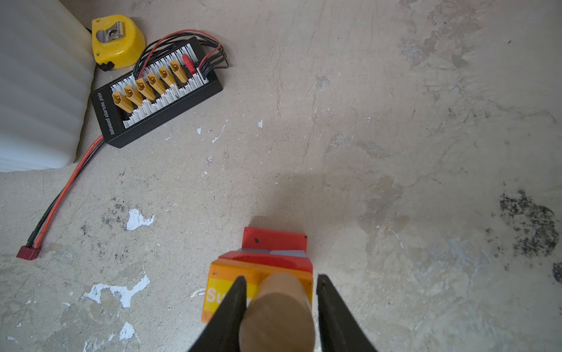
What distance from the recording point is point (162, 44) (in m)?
0.232

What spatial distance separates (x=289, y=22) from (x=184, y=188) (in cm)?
23.1

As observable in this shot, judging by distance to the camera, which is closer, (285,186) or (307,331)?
(307,331)

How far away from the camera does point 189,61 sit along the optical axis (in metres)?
0.219

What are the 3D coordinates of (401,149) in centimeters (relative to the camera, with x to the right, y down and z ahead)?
(12.8, -2.4, 20.8)

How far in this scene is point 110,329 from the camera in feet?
0.626

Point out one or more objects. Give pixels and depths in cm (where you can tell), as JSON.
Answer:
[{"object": "tan cylinder", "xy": [277, 311]}, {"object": "orange block", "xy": [223, 271], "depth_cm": 11.0}]

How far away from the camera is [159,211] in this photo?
21.2 cm

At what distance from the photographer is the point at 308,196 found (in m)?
0.204

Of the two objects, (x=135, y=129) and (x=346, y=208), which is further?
(x=135, y=129)

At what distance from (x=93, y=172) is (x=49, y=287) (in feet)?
0.377

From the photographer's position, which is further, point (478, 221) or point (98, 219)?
point (98, 219)

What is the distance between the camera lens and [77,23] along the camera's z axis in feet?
0.750

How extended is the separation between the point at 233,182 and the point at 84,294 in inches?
7.18

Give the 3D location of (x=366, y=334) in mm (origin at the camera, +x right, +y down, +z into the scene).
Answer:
(77, 133, 175)

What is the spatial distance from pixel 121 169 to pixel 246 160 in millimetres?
144

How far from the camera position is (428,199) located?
195 mm

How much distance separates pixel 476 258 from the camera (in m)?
0.182
